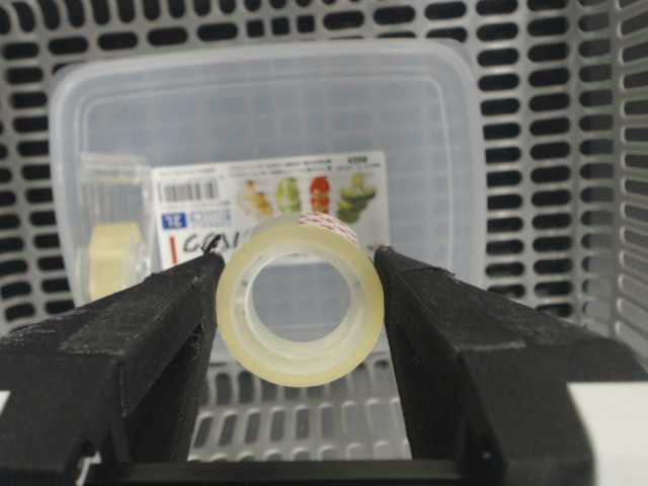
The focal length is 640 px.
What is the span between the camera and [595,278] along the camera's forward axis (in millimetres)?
399

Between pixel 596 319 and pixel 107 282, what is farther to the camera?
pixel 596 319

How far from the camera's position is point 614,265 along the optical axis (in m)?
0.382

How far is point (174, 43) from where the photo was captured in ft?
1.229

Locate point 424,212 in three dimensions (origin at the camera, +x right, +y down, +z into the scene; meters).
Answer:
(0.056, -0.013, 0.318)

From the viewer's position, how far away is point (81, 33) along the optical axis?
374mm

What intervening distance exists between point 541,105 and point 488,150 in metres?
0.041

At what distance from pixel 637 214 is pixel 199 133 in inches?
9.63

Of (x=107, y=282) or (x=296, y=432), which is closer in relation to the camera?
(x=107, y=282)

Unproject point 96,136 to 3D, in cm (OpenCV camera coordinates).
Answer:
(-10.4, -4.9, 31.0)

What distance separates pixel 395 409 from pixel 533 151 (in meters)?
0.175

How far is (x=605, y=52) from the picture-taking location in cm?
36.4

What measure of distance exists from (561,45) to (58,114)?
0.283 metres

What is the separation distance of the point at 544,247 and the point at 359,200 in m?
0.151

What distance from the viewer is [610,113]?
370 millimetres

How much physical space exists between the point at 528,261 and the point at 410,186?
0.127 m

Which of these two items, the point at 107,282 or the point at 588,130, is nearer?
the point at 107,282

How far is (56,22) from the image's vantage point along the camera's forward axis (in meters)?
0.378

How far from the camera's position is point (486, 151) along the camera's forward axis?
39.0 cm

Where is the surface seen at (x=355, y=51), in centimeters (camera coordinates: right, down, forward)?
(2.1, -8.9, 30.4)

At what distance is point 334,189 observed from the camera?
315 mm
